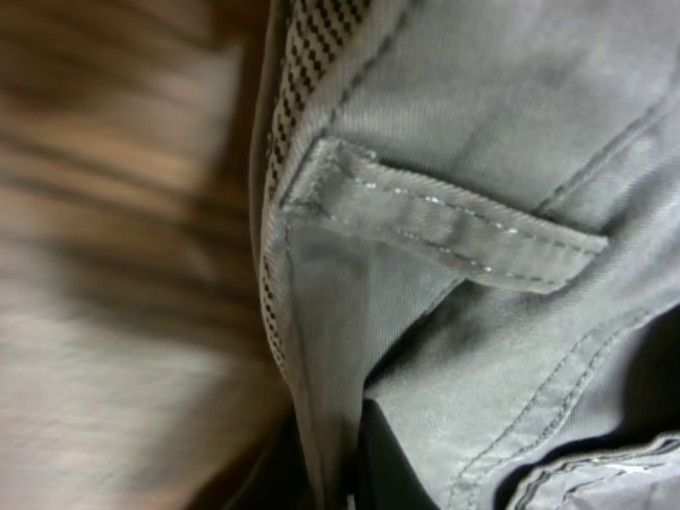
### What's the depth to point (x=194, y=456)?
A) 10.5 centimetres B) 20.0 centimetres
A) 10.5 centimetres

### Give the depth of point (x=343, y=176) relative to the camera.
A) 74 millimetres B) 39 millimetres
A) 74 millimetres

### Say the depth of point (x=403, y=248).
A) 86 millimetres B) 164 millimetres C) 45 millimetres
A) 86 millimetres

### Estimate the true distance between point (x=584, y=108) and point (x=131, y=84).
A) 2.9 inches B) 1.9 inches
A) 2.9 inches

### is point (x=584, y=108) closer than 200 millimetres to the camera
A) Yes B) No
A) Yes

